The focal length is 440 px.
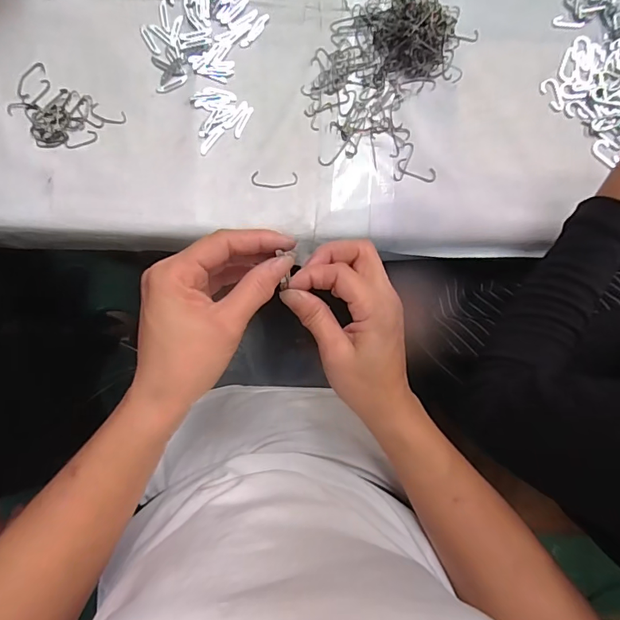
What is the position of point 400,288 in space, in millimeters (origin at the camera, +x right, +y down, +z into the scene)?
(111, -26, 547)

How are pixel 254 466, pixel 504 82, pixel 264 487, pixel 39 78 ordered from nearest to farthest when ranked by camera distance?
pixel 264 487 < pixel 254 466 < pixel 39 78 < pixel 504 82

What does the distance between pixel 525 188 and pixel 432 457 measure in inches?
13.43

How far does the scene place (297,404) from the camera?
1.329 feet

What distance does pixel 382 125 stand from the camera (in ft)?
1.559

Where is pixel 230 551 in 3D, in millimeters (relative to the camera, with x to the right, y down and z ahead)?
(-41, 125, 225)

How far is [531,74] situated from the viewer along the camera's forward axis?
1.615 ft

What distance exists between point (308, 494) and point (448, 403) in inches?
10.05

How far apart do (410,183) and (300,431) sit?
28.5 cm

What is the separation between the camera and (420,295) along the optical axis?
54.0cm

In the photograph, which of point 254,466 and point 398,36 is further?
point 398,36

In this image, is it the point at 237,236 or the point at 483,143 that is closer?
the point at 237,236

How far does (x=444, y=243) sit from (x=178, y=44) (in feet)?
1.161

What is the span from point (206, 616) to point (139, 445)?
0.313 feet

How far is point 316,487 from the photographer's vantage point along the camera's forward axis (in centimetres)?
30.8

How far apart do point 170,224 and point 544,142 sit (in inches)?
16.29

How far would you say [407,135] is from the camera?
0.476 m

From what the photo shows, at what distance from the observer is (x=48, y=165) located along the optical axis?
1.460 ft

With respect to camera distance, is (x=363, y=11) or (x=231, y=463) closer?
(x=231, y=463)

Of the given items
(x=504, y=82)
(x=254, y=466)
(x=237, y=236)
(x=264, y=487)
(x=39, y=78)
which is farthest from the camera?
(x=504, y=82)

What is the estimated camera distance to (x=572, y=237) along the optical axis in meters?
0.354

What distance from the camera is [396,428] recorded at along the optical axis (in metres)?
0.291

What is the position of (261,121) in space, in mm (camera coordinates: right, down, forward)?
(-52, -200, 466)
